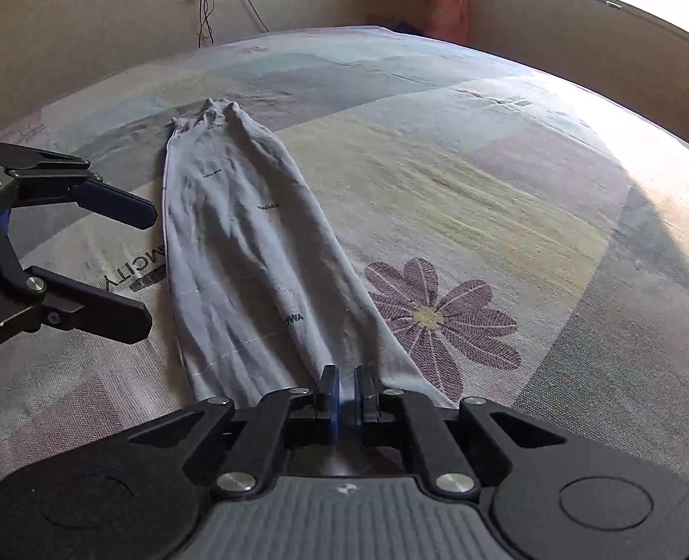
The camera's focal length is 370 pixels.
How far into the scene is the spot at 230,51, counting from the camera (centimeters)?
82.9
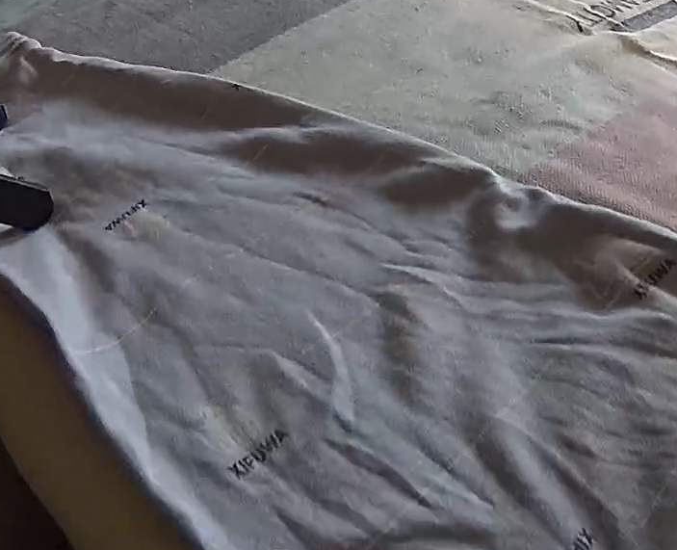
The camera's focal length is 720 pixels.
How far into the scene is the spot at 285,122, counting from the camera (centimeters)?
28.6
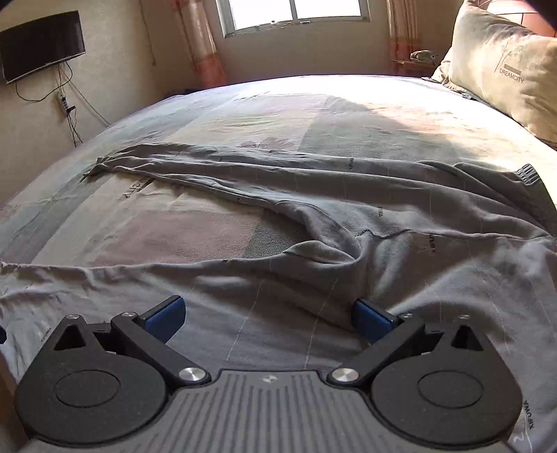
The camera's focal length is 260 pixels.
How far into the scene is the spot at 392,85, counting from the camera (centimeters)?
74.0
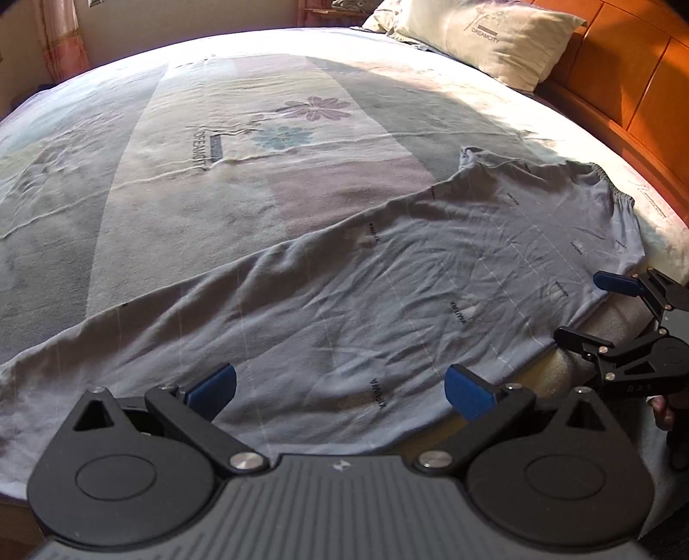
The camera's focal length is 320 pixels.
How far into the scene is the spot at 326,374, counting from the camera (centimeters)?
18.1
